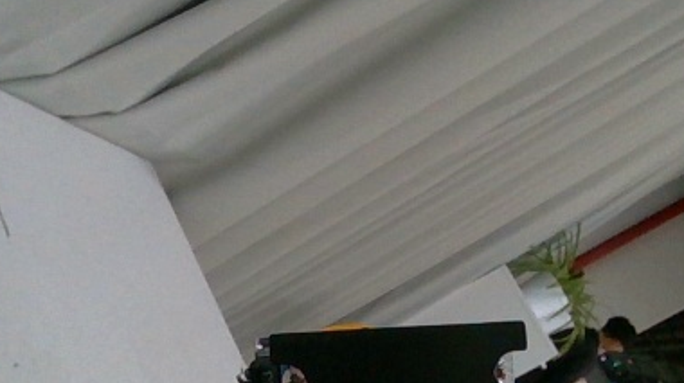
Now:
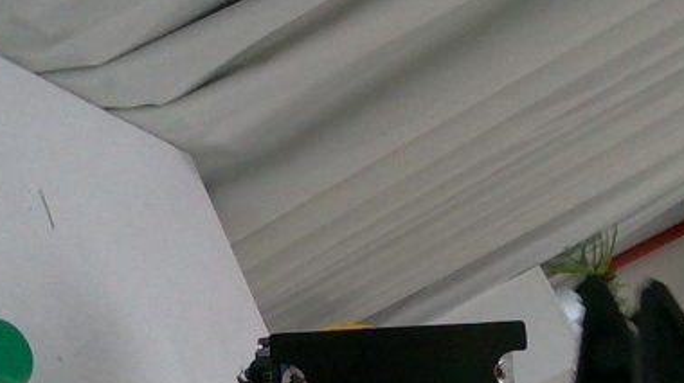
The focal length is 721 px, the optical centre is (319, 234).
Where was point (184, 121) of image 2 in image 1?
[143, 127]
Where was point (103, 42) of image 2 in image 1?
[56, 50]
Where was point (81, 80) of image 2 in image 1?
[36, 88]
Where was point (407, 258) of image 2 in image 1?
[373, 259]
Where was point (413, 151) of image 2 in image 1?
[373, 154]
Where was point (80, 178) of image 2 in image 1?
[36, 186]
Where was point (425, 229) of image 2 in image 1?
[390, 230]
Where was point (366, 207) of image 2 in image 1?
[329, 210]
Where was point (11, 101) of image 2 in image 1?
out of view
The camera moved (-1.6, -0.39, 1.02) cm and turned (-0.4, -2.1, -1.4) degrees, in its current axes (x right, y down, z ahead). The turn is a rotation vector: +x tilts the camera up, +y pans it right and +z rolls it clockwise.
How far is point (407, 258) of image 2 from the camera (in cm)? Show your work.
Same point in image 1: (373, 259)
Lens distortion: small
Without the rotation = (373, 259) rotated by (0.4, 2.1, 1.4) degrees = (399, 256)
Parallax in x = 399 - 407 = -8 px, too small to triangulate
Depth by eye ≈ 151.5 cm
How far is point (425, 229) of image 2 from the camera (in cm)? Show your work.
Same point in image 1: (390, 230)
Lens distortion: small
Without the rotation = (390, 230) rotated by (0.4, 2.1, 1.4) degrees = (417, 227)
Parallax in x = 417 - 425 = -8 px, too small to triangulate
Depth by eye ≈ 140.5 cm
